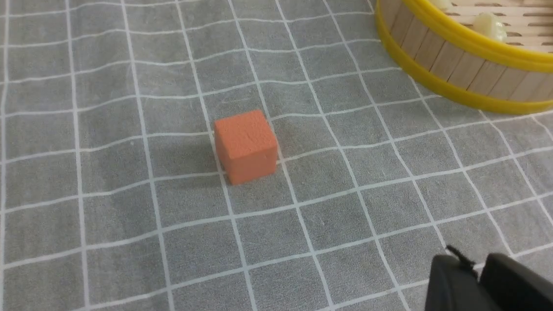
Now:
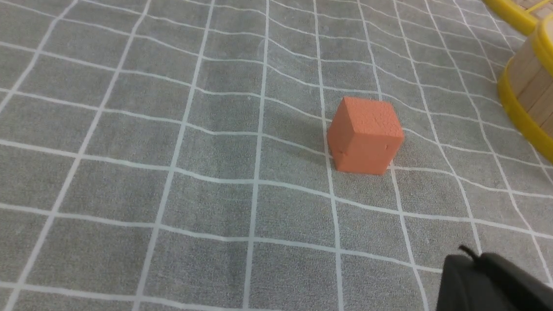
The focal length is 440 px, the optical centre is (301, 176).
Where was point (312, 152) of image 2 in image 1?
[205, 175]
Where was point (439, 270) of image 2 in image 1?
[335, 247]
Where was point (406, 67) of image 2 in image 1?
[280, 33]
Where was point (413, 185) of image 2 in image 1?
[303, 172]
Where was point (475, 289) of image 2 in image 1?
on the gripper
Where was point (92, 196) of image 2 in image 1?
[25, 303]
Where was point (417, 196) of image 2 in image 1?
[308, 183]
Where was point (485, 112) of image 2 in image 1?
[364, 56]
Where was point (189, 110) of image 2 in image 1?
[81, 179]
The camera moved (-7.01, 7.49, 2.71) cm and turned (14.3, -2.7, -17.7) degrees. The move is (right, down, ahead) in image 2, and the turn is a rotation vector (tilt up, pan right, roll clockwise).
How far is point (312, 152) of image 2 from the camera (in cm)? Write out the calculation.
In image 1: (205, 175)
Lens distortion: small
Corrected for the turn = (205, 175) rotated by (-14.3, 2.7, 17.7) degrees = (212, 258)
Disparity in y = 258 - 152 = 106 px
Pixels from centre = 258 - 176 = 82 px
Depth = (focal length · move down - pixels from centre · move ahead) / disparity = (440 · 7.49 - 82 · 2.71) / 106 = (3295.6 - 222.22) / 106 = 3073.38 / 106 = 29.0 cm
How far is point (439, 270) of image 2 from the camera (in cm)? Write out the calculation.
In image 1: (335, 247)
Lens distortion: small
Corrected for the turn = (335, 247) rotated by (-14.3, 2.7, 17.7) degrees = (316, 377)
Disparity in x = 316 - 439 = -123 px
Pixels from centre = 316 - 301 = 15 px
Depth = (focal length · move right - pixels from centre · move ahead) / disparity = (440 · (-7.01) - 15 · 2.71) / (-123) = (-3084.4 - 40.65) / (-123) = -3125.05 / (-123) = 25.4 cm
